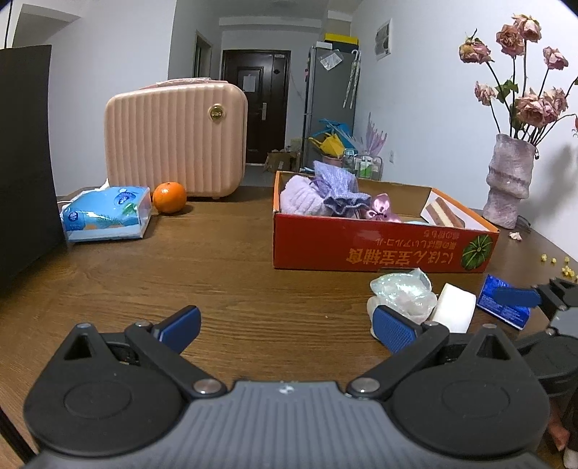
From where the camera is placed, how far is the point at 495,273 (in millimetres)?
338

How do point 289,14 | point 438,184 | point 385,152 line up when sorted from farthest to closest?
point 289,14 > point 385,152 > point 438,184

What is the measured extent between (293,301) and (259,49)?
16.124 feet

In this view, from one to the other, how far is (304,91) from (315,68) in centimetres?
179.7

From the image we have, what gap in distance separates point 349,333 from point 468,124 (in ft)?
3.975

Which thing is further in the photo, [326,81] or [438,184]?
[326,81]

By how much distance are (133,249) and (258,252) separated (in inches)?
7.09

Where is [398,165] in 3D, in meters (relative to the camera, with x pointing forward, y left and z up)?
(1.741, -0.778, 0.536)

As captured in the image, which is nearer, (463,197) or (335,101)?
(463,197)

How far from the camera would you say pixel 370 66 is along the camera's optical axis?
7.074ft

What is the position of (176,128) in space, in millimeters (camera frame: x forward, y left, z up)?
(451, 212, 215)

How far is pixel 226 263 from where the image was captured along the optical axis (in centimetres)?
32.4

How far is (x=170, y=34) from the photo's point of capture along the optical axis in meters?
1.904

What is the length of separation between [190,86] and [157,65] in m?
2.459

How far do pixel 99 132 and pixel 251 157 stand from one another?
286.2 centimetres

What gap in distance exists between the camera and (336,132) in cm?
255.8

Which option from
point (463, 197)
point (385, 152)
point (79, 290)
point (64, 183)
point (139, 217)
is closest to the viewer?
point (79, 290)

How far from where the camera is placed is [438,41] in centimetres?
101.2

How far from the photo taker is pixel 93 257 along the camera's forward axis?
0.307 m

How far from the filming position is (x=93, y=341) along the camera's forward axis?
70mm

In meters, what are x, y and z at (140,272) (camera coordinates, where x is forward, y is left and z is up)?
(0.291, 0.178, -0.037)

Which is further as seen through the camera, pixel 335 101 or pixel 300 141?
pixel 300 141

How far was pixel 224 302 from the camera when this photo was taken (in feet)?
0.847
